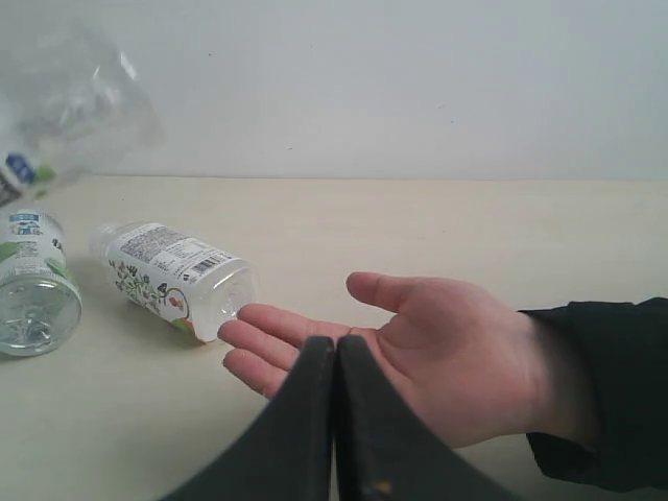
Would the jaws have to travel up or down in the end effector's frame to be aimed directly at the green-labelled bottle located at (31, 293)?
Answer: Down.
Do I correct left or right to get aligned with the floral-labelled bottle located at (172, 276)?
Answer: Left.
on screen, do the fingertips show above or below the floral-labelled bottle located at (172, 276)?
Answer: Below.
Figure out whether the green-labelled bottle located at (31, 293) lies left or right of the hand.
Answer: Left.
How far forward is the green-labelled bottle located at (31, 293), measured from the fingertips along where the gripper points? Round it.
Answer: Approximately 25 cm.
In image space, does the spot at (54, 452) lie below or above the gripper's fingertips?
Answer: Below.
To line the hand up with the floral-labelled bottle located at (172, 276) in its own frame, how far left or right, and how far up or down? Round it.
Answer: 12 cm left, 9 cm down.
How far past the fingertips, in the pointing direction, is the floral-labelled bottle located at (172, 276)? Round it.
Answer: Approximately 24 cm.
